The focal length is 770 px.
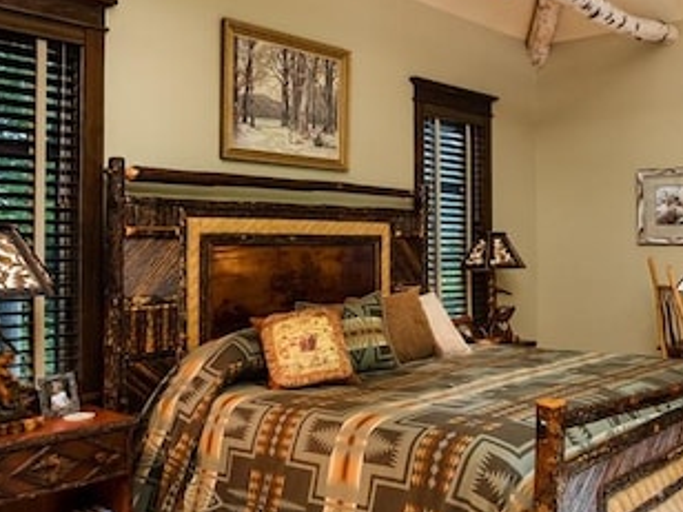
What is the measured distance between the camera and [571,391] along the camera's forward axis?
3.21 m

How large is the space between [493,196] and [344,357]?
283 cm

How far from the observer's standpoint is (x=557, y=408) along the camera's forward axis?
2110mm

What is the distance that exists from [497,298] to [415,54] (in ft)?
6.60

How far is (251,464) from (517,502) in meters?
1.21

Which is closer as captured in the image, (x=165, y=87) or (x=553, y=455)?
(x=553, y=455)

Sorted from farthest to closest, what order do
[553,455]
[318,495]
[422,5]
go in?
[422,5], [318,495], [553,455]

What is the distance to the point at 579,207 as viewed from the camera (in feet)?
20.2

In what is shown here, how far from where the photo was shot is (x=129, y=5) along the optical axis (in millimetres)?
3963

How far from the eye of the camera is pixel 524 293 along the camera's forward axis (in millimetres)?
6295

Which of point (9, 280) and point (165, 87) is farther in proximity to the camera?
point (165, 87)

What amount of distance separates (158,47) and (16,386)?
177cm

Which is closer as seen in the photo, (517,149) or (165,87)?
(165,87)

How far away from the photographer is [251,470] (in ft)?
10.2

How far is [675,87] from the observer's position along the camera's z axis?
5550mm

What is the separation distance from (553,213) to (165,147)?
3.48 m

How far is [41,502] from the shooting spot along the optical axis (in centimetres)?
358

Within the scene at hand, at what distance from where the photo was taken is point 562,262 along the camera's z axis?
20.6 feet

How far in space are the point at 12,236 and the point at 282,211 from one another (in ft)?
5.15

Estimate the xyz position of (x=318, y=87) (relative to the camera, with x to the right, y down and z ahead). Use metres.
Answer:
(-0.12, -1.03, 4.76)

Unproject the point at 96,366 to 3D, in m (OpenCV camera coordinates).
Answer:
(-1.09, 0.50, 3.82)

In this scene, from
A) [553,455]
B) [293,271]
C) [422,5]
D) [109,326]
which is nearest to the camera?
[553,455]

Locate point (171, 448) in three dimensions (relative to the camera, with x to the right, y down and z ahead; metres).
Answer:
(-0.70, 0.83, 3.53)
